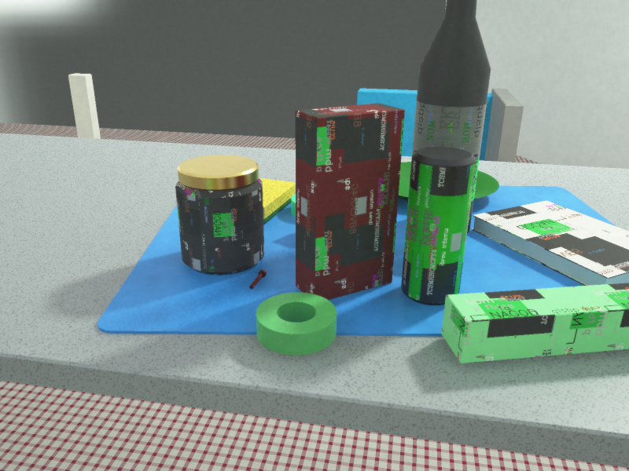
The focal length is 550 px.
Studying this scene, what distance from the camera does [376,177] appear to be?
47.7cm

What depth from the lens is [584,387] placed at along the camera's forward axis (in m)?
0.39

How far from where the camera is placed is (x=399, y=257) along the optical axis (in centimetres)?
58.7

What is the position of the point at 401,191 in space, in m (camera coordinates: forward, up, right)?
(0.779, 0.062, 0.123)

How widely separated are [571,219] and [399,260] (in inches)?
8.96

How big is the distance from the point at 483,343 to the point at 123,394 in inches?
10.73

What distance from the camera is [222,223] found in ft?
1.69

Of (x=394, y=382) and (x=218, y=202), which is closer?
(x=394, y=382)

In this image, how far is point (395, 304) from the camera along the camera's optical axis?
49.3 cm

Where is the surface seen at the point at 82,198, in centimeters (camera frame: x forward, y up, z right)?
(75.6, 5.0, -31.8)

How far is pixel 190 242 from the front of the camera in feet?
1.75

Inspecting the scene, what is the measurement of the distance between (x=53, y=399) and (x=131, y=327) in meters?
1.55

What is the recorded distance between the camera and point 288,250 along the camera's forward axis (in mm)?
599

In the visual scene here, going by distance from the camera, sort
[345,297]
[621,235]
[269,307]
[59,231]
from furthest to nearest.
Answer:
[59,231] → [621,235] → [345,297] → [269,307]

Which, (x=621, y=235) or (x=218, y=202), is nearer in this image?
(x=218, y=202)

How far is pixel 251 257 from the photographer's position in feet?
1.79

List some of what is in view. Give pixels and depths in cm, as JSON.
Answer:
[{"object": "jar", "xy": [220, 213], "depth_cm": 51.3}, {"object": "can", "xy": [436, 223], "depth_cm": 45.9}, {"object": "box", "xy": [347, 197], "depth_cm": 46.9}]

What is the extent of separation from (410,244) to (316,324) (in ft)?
0.38
